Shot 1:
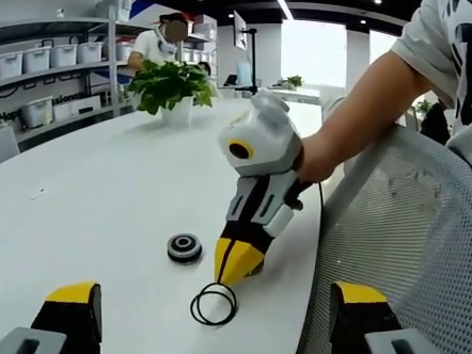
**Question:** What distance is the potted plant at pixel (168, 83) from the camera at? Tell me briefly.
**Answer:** About 82.2 centimeters.

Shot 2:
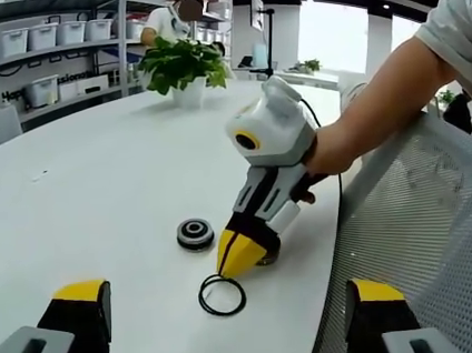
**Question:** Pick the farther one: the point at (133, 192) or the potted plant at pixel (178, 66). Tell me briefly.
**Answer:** It would be the potted plant at pixel (178, 66).

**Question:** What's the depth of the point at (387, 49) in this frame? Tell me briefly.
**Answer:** 388.1 centimeters.

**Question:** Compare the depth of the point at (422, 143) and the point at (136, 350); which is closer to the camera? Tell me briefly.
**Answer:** Closer: the point at (136, 350)

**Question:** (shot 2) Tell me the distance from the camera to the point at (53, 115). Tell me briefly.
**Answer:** The camera is 198.3 centimeters from the point at (53, 115).

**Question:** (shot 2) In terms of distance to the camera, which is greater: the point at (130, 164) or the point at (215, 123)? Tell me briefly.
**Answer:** The point at (215, 123) is farther.

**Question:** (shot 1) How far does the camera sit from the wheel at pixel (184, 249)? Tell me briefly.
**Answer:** The depth is 25.7 centimeters.

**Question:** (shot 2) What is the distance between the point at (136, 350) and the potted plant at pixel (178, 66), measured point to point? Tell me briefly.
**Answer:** That's roughly 88.6 centimeters.

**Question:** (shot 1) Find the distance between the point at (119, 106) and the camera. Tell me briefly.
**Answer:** Its depth is about 244.5 centimeters.

